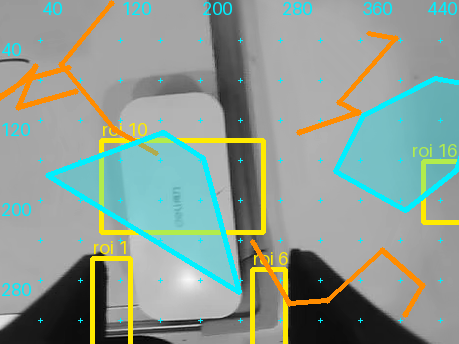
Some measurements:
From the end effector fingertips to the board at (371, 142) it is 8.6 inches.
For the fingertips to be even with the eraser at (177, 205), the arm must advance 5.6 inches.
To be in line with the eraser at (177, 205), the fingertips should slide 0.3 inches to the left.
